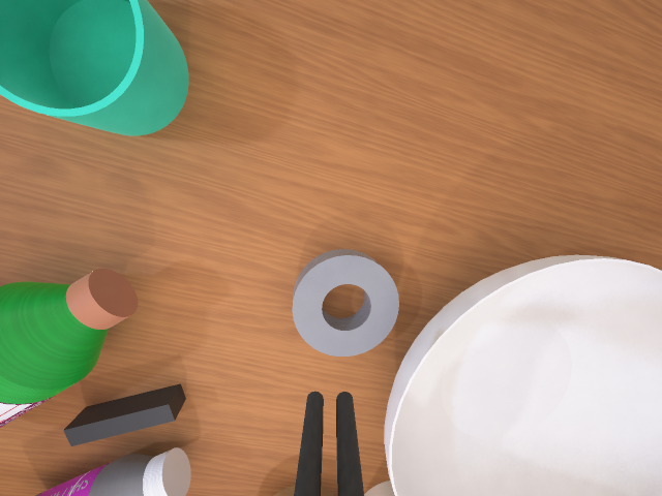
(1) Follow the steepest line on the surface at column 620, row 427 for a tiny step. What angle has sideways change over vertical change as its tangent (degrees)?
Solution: 53
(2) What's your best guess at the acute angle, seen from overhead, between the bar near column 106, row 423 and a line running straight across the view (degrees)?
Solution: 11
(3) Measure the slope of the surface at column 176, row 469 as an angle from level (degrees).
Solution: 90
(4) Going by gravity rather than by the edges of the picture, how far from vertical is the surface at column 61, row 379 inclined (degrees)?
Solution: 28
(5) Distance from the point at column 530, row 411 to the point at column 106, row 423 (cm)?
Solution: 30.9
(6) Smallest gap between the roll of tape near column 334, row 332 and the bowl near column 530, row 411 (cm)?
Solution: 1.6
